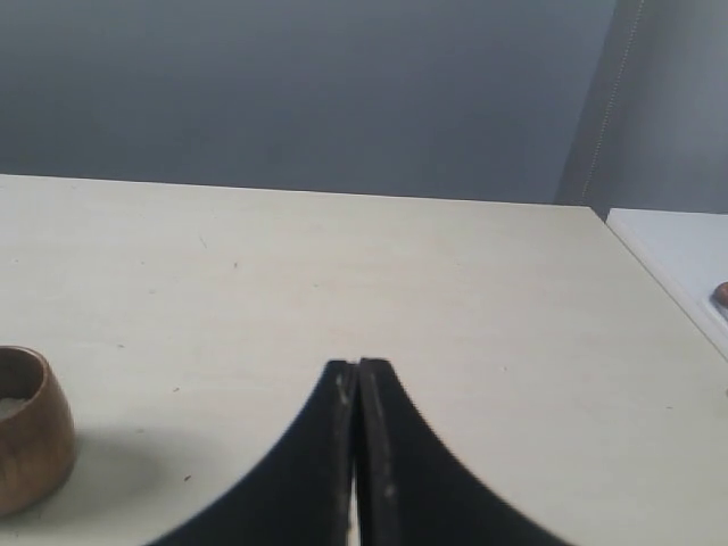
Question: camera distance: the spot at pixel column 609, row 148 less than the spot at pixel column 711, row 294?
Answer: no

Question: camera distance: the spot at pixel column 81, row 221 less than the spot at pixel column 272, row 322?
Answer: no

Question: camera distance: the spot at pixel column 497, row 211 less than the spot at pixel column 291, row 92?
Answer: yes

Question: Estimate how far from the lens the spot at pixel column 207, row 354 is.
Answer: The spot at pixel column 207, row 354 is at a depth of 44.8 centimeters.

